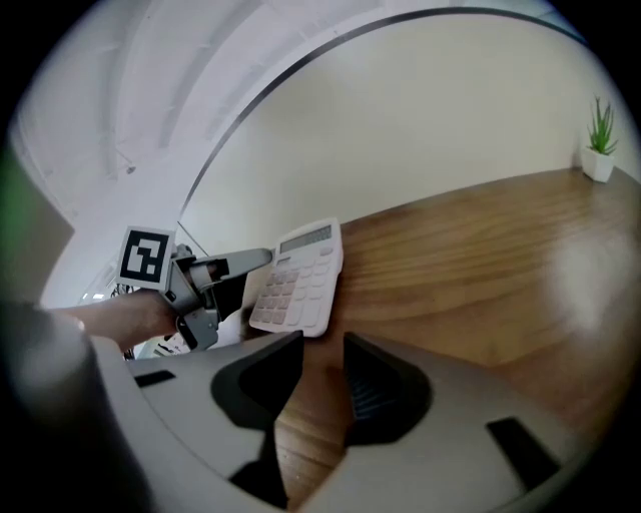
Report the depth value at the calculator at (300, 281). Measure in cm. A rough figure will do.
Roughly 17 cm from the viewpoint.
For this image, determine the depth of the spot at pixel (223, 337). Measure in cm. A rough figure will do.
Estimated at 21 cm.
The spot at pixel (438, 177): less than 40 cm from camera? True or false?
true
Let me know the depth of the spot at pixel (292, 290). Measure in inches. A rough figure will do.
About 7 in from the camera.
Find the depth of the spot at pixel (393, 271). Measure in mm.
It's about 144 mm away.
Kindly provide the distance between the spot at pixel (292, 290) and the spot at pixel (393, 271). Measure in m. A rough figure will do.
About 0.11 m.
